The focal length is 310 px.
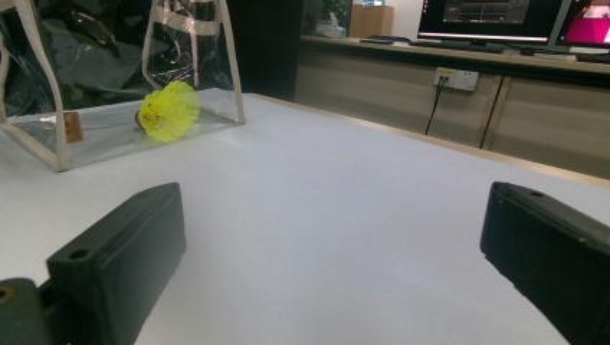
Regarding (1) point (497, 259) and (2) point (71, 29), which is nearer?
(1) point (497, 259)

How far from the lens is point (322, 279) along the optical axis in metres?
0.20

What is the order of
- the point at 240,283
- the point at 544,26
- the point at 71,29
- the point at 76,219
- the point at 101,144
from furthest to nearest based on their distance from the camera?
the point at 544,26
the point at 101,144
the point at 71,29
the point at 76,219
the point at 240,283

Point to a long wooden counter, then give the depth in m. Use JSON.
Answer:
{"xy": [461, 55], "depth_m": 1.096}

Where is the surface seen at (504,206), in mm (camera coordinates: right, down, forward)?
(50, 9, 77)

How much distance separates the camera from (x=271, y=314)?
0.579 feet

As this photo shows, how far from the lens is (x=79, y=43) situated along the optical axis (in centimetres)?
34.5

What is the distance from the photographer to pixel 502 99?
1.08 metres

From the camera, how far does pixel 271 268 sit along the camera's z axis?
21.0cm

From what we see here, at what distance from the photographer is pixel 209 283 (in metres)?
0.19

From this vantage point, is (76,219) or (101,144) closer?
(76,219)

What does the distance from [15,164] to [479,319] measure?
17.14 inches

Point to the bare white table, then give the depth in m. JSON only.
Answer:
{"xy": [346, 209], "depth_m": 0.283}

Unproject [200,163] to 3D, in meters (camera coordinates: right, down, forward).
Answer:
(-0.117, -0.010, 0.354)

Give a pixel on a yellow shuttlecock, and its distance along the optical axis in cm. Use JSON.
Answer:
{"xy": [169, 109], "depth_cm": 41.5}

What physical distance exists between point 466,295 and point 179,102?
39.1cm

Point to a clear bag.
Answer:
(43, 135)

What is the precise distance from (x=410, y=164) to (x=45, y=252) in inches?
13.96

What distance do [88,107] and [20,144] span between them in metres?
0.09

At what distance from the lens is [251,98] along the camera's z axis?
0.65 metres

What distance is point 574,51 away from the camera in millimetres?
1172
